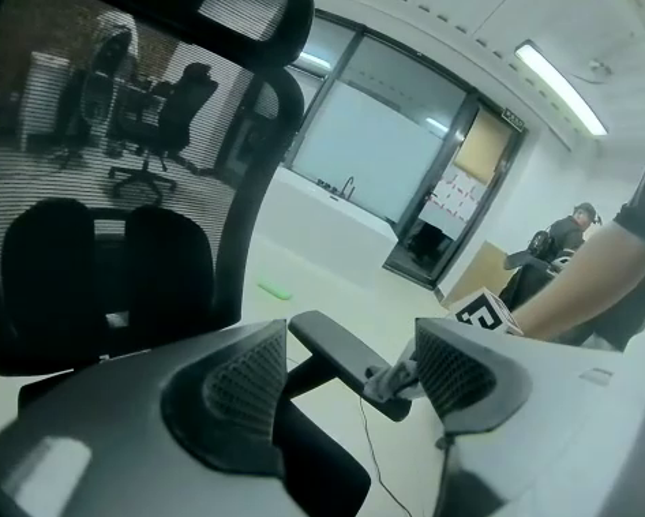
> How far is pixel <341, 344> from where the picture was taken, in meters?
0.360 m, roughly.
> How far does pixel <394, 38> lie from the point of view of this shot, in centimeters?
The depth is 150.6 cm.
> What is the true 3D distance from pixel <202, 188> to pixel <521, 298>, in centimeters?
Around 130.9 cm, point to point.
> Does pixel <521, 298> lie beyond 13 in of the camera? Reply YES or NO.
YES
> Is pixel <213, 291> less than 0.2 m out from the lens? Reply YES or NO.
NO
